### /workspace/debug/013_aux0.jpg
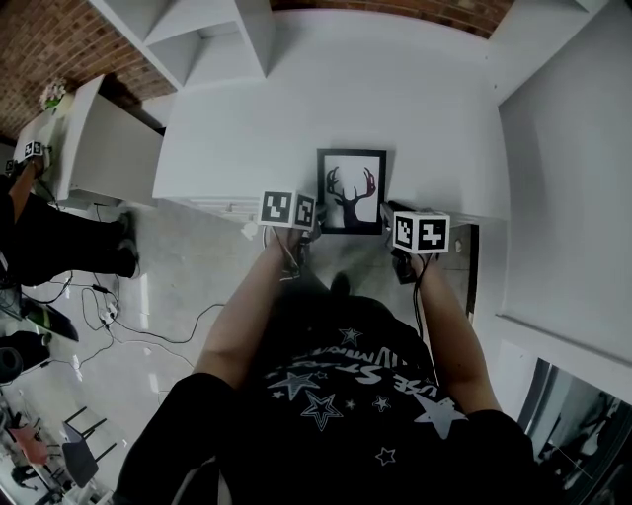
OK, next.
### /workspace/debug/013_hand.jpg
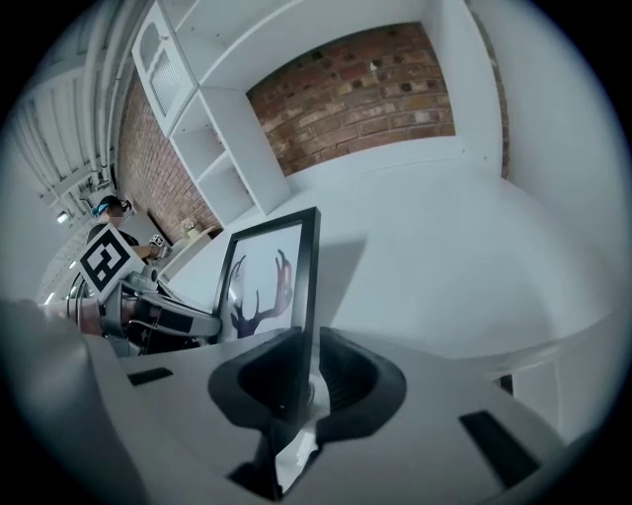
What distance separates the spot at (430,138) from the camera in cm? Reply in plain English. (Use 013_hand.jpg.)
The depth of the spot at (430,138) is 34.4 centimeters.
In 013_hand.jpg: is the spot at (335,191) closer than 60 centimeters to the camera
Yes
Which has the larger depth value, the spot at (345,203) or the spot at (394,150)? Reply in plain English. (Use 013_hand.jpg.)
Checking the spot at (345,203) against the spot at (394,150), the farther from the camera turns out to be the spot at (394,150).
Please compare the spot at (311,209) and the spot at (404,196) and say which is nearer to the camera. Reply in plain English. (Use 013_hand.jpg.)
Measured from the camera, the closer of the spot at (311,209) and the spot at (404,196) is the spot at (311,209).
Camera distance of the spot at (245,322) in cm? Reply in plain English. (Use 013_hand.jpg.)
The camera sees the spot at (245,322) at a depth of 14.3 centimeters.
